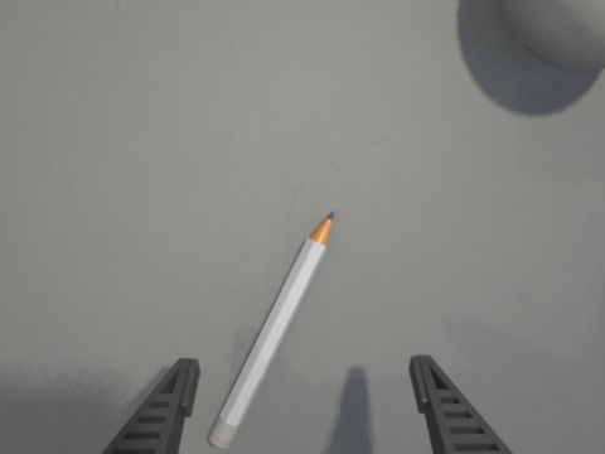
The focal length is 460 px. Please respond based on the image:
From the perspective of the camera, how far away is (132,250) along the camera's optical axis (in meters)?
0.163

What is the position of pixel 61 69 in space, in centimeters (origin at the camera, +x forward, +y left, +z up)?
(15.5, 8.0, 5.2)

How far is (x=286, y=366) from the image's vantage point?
0.580 feet

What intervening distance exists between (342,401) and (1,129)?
6.11 inches

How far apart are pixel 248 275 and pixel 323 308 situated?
0.031 m

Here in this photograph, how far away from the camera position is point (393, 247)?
181mm

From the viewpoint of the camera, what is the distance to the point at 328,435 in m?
0.182

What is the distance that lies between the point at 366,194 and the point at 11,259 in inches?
4.95

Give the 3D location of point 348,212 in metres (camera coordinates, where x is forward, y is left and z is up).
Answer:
(0.176, -0.018, 0.005)

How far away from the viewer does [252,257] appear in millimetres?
171

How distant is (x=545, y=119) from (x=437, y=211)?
6.0 cm

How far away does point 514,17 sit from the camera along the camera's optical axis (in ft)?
0.516

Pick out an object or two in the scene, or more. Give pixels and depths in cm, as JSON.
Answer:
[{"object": "pencil", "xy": [271, 336], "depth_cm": 16.7}]

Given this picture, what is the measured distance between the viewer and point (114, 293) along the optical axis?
0.536 feet

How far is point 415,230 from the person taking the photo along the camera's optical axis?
0.182 m
